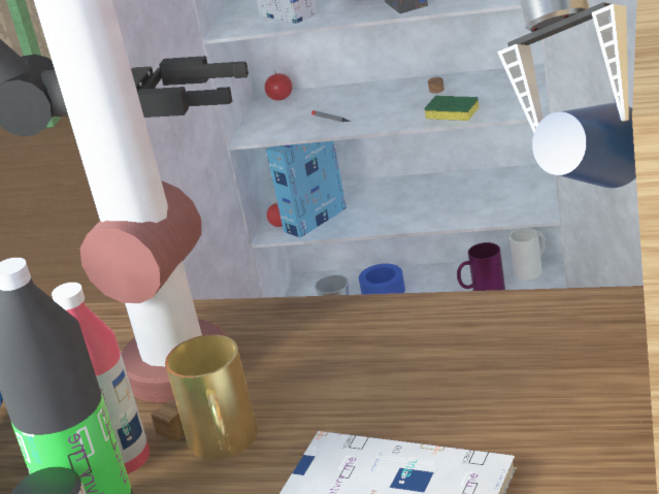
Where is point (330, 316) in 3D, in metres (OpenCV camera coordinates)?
(0.001, 0.083, 1.610)

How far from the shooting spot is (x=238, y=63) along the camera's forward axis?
1.55 metres

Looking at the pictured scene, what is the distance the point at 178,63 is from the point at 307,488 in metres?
0.54

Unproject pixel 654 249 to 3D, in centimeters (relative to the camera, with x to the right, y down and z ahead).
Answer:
(21.8, 0.1, 91.0)

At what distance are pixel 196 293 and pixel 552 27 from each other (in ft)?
5.97

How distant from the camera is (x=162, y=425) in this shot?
4.737 ft

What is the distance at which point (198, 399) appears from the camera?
1.37 meters

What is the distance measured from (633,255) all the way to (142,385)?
1.53 m

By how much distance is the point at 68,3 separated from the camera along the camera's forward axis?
130.1cm

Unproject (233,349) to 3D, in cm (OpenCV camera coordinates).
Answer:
(-10.0, 10.7, 140.3)

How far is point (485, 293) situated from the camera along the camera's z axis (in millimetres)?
1595

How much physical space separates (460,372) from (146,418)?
35.1 cm

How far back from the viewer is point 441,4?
2.85 m

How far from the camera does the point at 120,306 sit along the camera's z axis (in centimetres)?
171.4

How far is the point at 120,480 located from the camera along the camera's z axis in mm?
1294

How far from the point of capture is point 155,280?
142.5cm
